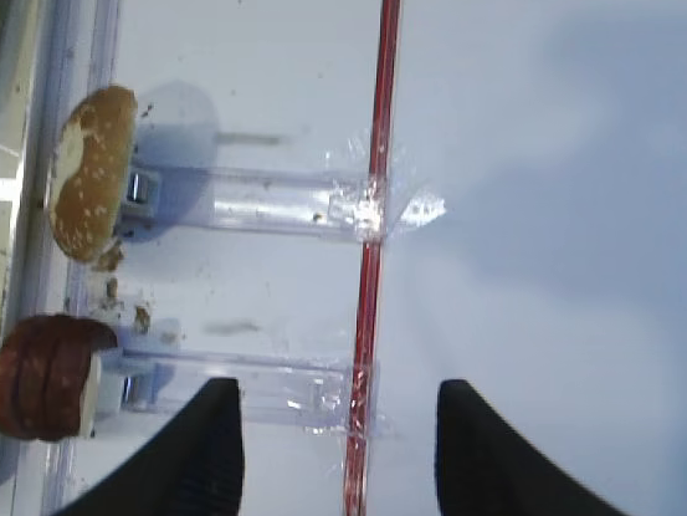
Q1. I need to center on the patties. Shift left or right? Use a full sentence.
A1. To grasp the patties, the jaws have to slide left.

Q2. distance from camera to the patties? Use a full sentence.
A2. In this image, the depth of the patties is roughly 28.6 cm.

